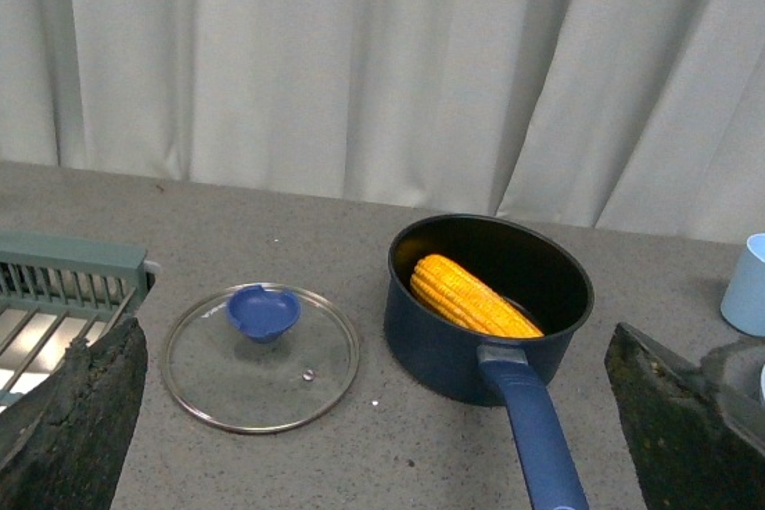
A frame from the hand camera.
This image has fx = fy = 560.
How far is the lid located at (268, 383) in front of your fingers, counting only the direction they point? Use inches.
10.1 in.
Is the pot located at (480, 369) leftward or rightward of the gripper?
Right.
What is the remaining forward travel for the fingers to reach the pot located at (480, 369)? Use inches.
8.3 in.
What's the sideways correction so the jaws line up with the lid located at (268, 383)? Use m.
Left 0.053 m.
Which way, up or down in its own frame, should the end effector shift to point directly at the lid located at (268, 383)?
Down.
